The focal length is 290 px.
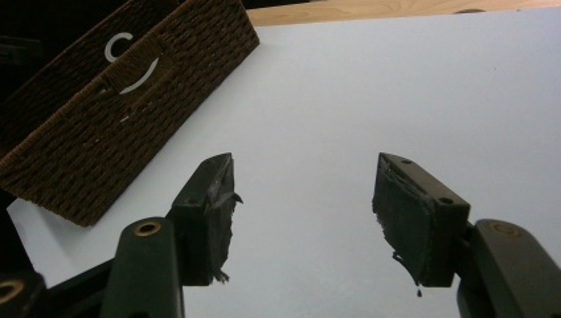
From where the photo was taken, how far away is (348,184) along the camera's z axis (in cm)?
25.6

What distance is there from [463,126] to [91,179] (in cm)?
40.3

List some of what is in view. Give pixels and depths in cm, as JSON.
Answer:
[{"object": "basket", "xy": [99, 145], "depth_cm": 34.4}]

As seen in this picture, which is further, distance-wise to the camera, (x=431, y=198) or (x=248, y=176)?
(x=248, y=176)

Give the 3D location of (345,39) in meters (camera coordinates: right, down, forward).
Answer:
(0.089, -0.161, 0.386)

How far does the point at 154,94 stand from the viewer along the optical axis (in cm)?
37.5

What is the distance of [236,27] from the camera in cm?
43.6

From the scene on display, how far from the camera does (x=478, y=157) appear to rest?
0.23m

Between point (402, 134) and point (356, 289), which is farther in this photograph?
point (402, 134)

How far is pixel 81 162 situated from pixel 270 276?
0.862 feet

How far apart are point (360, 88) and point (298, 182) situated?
13.1 centimetres

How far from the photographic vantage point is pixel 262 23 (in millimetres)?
550

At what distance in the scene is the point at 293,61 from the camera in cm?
40.4

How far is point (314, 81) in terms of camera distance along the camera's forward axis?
0.36 meters

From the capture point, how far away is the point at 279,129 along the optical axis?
33.4cm

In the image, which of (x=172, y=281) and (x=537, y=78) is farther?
(x=537, y=78)

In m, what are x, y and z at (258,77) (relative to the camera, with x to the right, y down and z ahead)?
(-0.031, -0.117, 0.416)

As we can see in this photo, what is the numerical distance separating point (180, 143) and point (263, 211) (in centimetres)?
18.5
